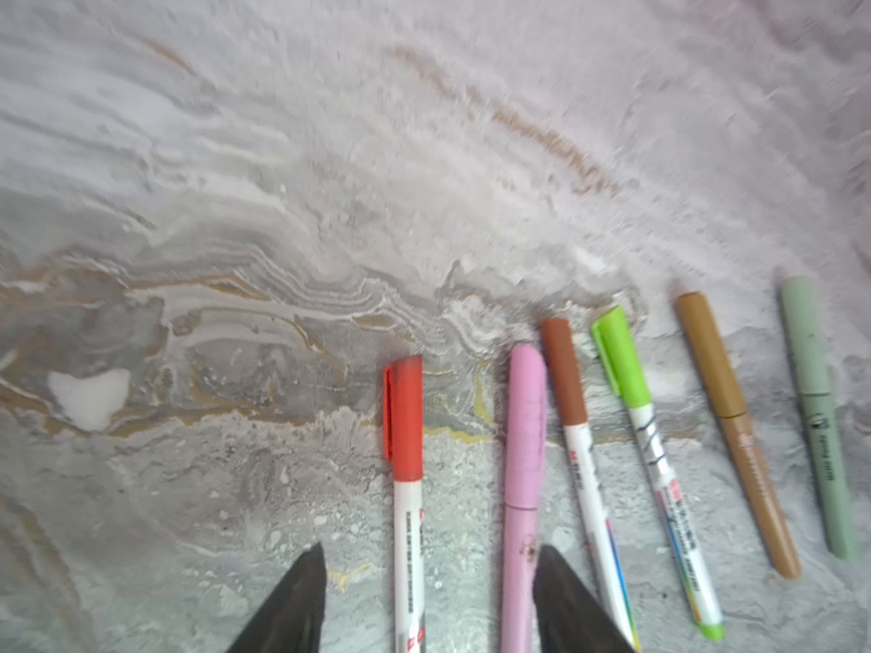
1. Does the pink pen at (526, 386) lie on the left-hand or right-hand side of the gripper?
right
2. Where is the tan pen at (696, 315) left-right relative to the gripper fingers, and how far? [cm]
12.6 cm to the right
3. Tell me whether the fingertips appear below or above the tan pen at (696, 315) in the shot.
below
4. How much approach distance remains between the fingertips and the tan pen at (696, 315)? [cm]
approximately 11.4 cm
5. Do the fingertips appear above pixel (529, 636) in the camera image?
yes
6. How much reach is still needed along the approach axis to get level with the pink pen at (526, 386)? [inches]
approximately 2.9 in
